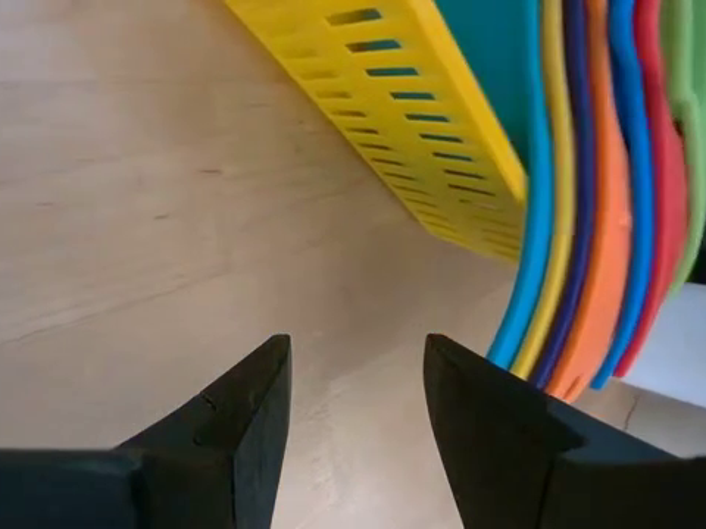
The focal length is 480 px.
Judging by eye, the spot at (0, 353) is 8.7 centimetres from the camera.
Looking at the spot at (131, 119) and the spot at (669, 224), the one further back is the spot at (669, 224).
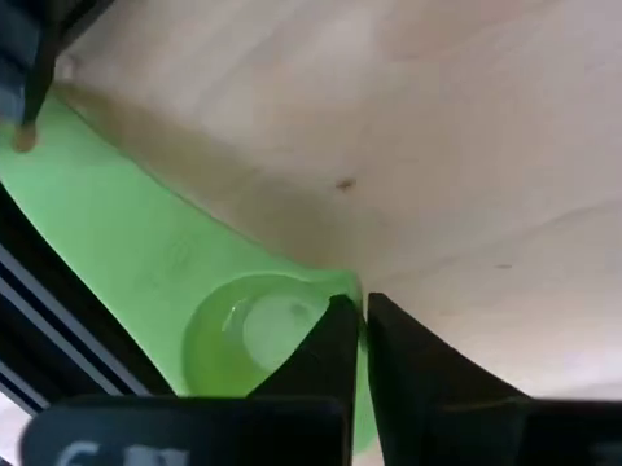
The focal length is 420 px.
Judging by eye, the spot at (382, 176) is 10.8 centimetres from the camera.
Looking at the spot at (64, 338) and the spot at (443, 113), the one further back is the spot at (64, 338).
